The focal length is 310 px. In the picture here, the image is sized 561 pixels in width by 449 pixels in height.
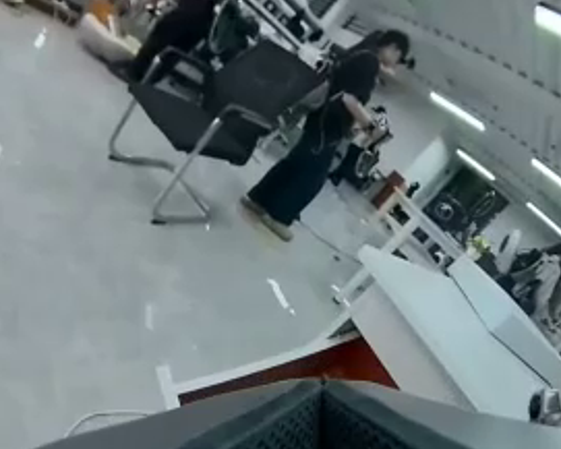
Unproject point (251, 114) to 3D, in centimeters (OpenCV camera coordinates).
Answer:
(-12.3, -44.8, 125.0)

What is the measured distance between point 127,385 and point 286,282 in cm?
112.1

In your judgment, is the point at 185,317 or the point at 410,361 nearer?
the point at 410,361

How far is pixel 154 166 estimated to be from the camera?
70.85 inches

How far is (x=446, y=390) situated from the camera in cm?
29.9

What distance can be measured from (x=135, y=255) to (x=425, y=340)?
3.718 feet

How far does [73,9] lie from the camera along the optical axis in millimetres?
2754

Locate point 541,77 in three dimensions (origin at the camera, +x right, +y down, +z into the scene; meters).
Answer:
(2.930, -1.716, 2.676)

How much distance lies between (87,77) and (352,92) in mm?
1969

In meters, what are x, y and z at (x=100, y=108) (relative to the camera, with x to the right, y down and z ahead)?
(-1.192, -0.753, 1.885)

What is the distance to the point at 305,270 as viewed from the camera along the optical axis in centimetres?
205.5

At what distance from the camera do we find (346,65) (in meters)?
1.76

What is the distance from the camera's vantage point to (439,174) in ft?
14.55

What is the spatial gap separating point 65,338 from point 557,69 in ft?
13.89

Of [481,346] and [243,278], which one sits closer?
[481,346]

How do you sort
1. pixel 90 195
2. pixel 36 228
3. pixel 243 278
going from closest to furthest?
pixel 36 228
pixel 90 195
pixel 243 278

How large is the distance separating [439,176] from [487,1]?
8.616ft

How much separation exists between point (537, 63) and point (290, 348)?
3.78 m

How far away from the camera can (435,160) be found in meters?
4.36

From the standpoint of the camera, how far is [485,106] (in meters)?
4.03

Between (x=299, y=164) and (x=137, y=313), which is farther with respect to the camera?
(x=299, y=164)

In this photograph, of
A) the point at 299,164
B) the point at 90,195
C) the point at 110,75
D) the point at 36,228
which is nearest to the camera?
the point at 36,228

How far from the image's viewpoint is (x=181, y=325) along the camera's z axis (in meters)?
1.05
